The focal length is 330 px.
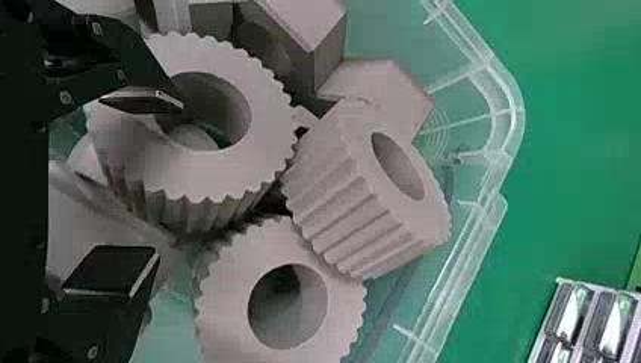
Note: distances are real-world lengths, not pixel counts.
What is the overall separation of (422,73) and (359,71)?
5.0 cm

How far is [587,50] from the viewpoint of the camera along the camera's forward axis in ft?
1.659

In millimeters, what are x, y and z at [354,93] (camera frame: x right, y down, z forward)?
(25, -70, 251)

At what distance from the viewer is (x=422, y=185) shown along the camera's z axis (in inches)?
7.98

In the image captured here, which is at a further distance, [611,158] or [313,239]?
[611,158]

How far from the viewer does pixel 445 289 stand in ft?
0.647

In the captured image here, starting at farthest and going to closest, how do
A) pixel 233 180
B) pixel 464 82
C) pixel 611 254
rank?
pixel 611 254, pixel 464 82, pixel 233 180

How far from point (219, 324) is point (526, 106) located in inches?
18.50

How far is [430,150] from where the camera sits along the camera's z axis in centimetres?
28.6

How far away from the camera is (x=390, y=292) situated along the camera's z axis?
0.216 meters

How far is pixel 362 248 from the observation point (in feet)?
0.596

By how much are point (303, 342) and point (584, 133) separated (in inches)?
20.99

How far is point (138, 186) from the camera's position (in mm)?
153

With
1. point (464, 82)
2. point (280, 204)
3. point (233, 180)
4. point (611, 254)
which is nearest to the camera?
point (233, 180)

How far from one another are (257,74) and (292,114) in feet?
0.101

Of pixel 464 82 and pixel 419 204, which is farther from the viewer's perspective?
pixel 464 82

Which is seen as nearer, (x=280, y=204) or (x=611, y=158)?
(x=280, y=204)

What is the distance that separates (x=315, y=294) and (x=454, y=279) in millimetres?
89

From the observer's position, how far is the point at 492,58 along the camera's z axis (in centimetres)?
21.8

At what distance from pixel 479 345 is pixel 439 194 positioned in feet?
0.929

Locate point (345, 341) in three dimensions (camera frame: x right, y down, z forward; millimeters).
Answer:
(15, 98, 204)

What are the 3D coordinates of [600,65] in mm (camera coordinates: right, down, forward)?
(447, -190, 517)

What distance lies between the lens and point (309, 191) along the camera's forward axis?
17.7 cm
